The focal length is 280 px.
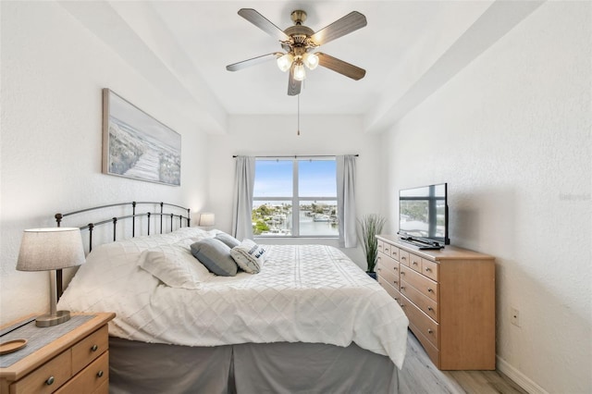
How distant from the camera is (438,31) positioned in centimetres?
232

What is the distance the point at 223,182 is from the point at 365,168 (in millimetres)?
2521

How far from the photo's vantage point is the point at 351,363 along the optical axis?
69.4 inches

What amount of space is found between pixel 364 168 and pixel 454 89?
7.36 ft

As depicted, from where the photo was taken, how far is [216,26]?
2.43m

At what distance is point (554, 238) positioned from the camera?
1.73 metres

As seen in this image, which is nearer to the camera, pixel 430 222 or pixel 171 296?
pixel 171 296

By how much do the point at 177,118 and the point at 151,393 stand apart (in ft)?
9.56

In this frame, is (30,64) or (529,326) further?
(529,326)

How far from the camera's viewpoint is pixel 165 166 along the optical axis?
311 centimetres

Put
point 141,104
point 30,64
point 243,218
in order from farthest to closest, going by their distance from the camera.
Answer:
point 243,218
point 141,104
point 30,64

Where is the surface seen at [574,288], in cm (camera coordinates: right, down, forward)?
(161, 52, 160)

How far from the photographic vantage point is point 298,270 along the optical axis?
2355mm

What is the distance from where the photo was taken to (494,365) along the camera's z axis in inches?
84.2

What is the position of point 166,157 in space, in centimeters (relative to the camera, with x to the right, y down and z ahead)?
(-146, -45, 315)

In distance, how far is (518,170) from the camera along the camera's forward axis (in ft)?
6.56

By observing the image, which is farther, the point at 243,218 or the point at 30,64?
the point at 243,218

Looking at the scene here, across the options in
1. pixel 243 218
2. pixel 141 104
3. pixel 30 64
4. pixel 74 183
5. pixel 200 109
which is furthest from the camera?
pixel 243 218

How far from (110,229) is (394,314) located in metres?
2.22

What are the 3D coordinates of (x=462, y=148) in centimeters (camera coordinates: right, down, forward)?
(158, -46, 263)

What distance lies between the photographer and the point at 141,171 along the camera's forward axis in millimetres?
2641

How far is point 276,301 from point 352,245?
3.14 metres

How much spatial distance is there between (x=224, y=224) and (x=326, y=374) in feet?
11.4
